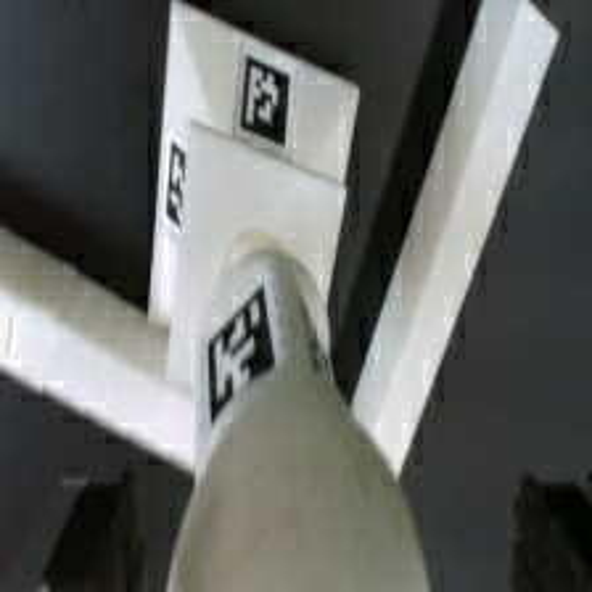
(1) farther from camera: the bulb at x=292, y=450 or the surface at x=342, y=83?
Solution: The surface at x=342, y=83 sits farther back.
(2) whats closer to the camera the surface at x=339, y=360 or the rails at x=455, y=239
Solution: The rails at x=455, y=239 is nearer the lens.
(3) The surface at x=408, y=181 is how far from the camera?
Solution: Somewhere near 22.0 centimetres.
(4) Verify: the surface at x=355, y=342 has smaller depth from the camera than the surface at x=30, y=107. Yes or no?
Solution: no
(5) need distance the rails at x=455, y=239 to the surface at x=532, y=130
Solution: It comes to 6.7 centimetres.
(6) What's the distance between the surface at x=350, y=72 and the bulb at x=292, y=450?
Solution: The distance is about 14.2 centimetres.
